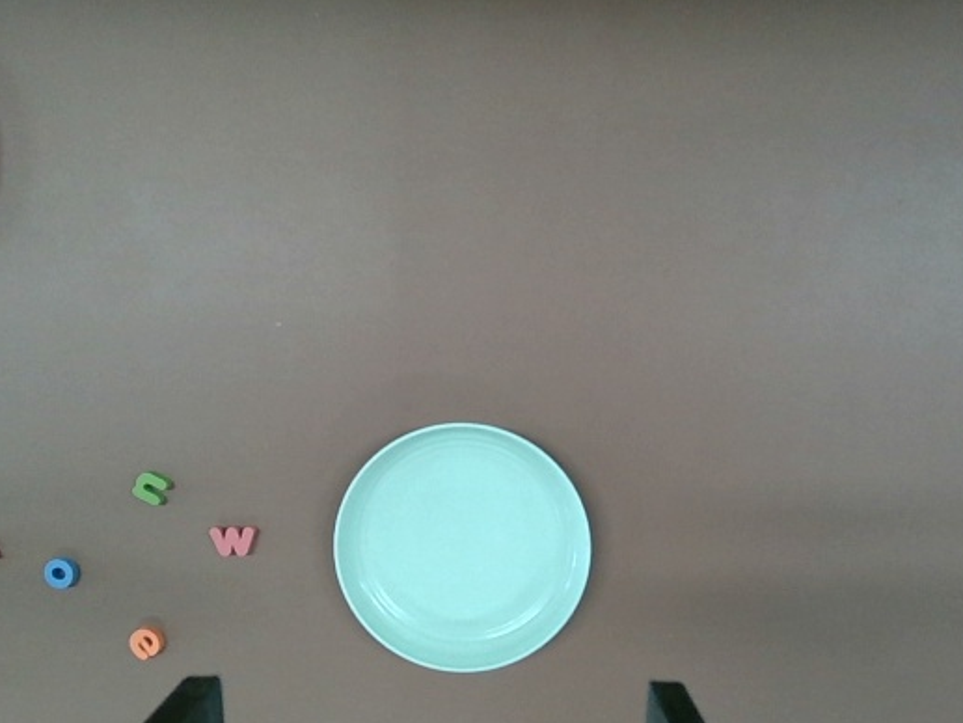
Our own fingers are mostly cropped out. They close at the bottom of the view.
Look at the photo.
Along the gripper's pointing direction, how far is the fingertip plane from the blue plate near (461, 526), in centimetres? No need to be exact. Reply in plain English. Ignoring sideways offset, the blue plate near (461, 526) is ahead of the fingertips along the gripper's axis by 40 cm.
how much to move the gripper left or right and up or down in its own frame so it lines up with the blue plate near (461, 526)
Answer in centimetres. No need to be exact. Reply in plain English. In the tool frame, pointing the fingers straight at the blue plate near (461, 526) calls for a shift of 1 cm to the left and 6 cm down.
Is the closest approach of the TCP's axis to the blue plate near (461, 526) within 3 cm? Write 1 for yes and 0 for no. 0
